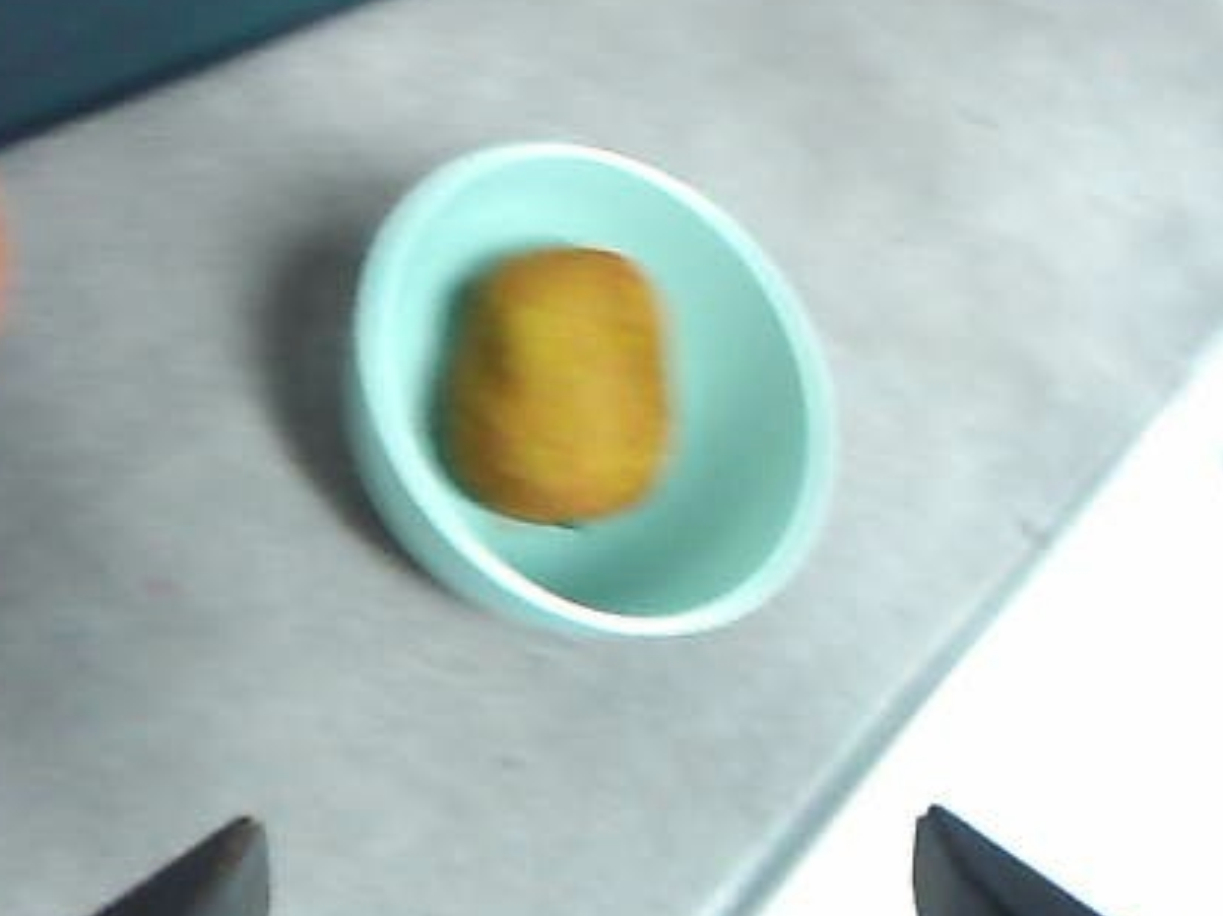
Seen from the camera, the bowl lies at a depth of 33.6 centimetres.
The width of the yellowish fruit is 5.5 centimetres.
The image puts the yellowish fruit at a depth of 31.6 centimetres.
